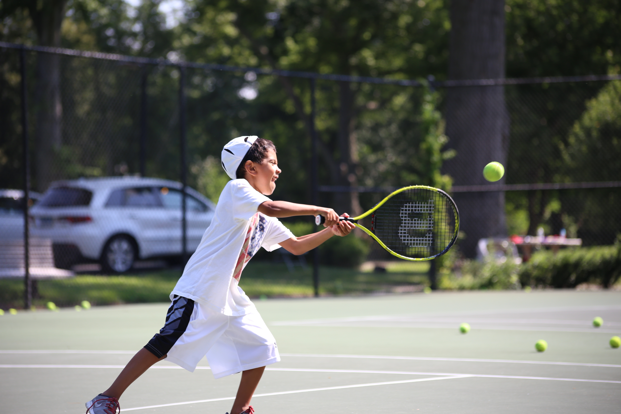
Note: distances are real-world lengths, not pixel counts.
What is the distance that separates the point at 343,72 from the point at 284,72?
17416 mm

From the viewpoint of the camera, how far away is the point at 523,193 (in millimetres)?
40344

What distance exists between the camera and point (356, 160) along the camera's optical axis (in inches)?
1713

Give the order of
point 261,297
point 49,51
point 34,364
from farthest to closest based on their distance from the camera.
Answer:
point 261,297
point 49,51
point 34,364

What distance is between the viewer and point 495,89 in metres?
23.4

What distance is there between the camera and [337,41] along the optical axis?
37750mm

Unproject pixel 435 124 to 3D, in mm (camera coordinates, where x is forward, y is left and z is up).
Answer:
(20859, -1893, 1251)

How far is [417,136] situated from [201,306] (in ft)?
142

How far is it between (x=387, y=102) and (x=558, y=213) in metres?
8.16

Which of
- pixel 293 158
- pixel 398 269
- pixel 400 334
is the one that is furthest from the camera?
pixel 293 158

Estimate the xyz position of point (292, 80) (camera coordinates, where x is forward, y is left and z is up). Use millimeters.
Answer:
(41406, 542, 3792)

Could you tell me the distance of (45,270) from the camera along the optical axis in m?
16.7

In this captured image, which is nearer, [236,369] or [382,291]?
[236,369]

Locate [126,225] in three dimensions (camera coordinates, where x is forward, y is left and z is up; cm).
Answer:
(2053, 273, -28)

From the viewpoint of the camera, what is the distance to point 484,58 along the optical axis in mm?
23953

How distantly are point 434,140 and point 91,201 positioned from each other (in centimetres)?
516

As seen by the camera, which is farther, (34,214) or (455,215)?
(34,214)

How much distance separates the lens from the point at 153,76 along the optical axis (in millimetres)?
43750

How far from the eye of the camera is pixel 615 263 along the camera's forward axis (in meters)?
20.9

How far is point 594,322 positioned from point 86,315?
5.53 m

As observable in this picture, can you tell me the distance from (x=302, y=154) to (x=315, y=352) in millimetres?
38992

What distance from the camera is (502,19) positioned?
24109 mm

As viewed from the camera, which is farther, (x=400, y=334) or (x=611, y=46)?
(x=611, y=46)
